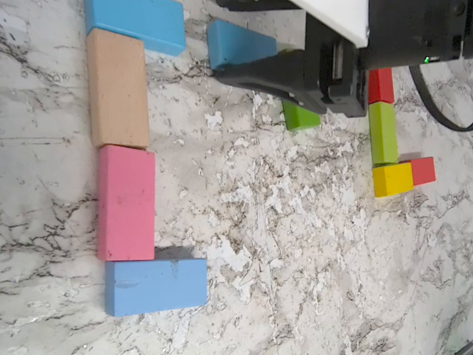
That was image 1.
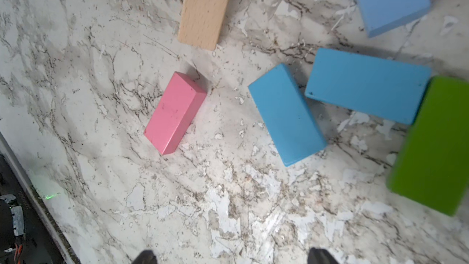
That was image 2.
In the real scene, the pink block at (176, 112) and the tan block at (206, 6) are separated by 8.0 cm, point to point.
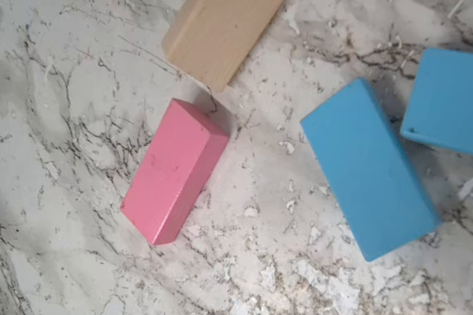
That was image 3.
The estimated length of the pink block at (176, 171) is 6.8 cm.
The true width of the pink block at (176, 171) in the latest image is 3.2 cm.
